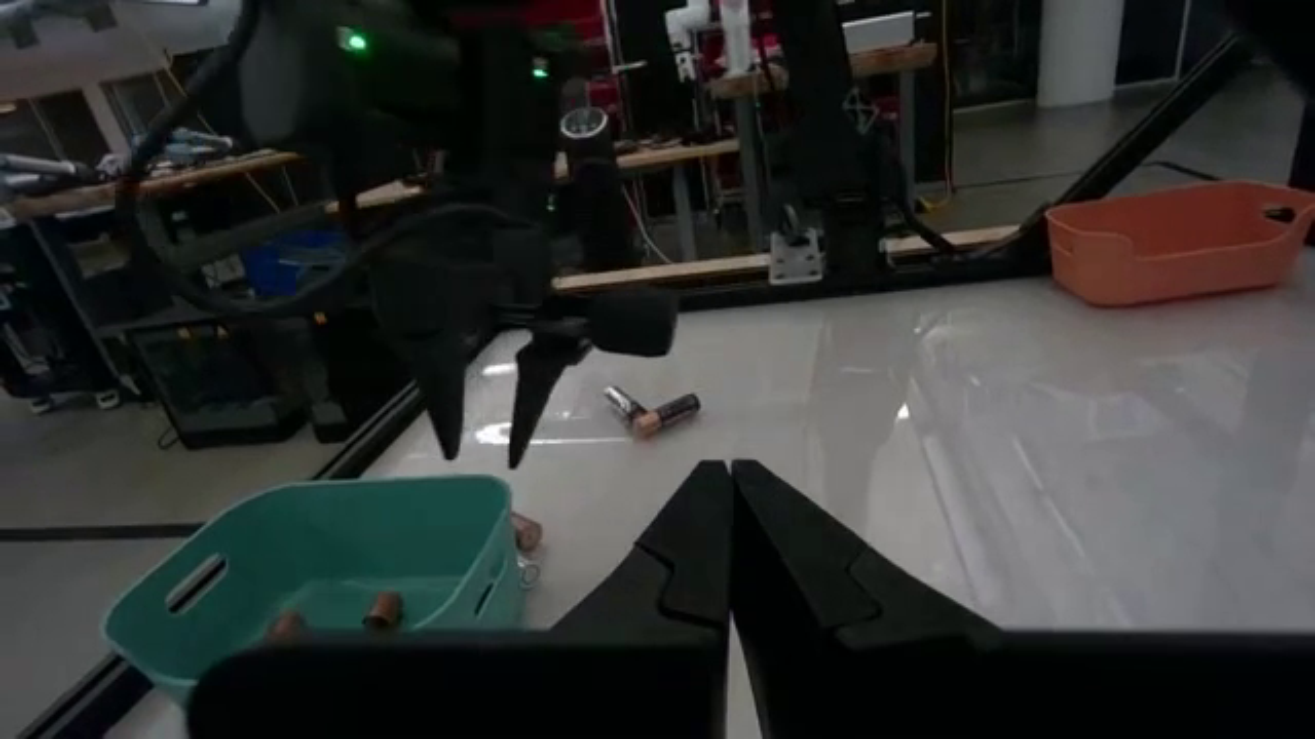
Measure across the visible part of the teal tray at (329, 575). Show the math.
Actual size: about 16.6 cm
Edges: (104, 625), (514, 529)
Size in the image = sqrt((514 - 104)^2 + (625 - 529)^2) = 421 px
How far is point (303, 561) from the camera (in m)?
0.347
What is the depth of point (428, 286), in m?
0.264
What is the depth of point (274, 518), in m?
0.337
